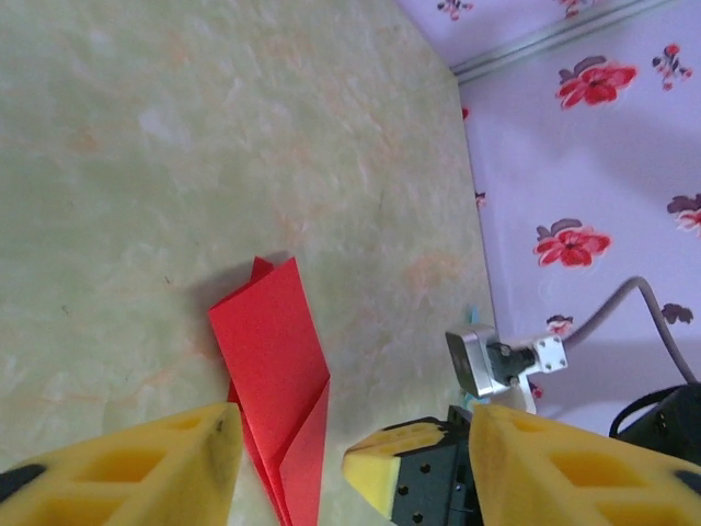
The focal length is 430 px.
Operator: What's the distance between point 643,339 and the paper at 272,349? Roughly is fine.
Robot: 657 mm
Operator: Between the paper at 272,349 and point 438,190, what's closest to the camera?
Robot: The paper at 272,349
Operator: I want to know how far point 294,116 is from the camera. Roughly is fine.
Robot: 353 mm
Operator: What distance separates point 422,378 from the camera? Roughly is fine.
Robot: 472 mm
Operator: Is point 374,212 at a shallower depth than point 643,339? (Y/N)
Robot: Y
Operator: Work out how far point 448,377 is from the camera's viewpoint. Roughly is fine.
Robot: 535 mm
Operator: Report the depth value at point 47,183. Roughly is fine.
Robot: 189 mm
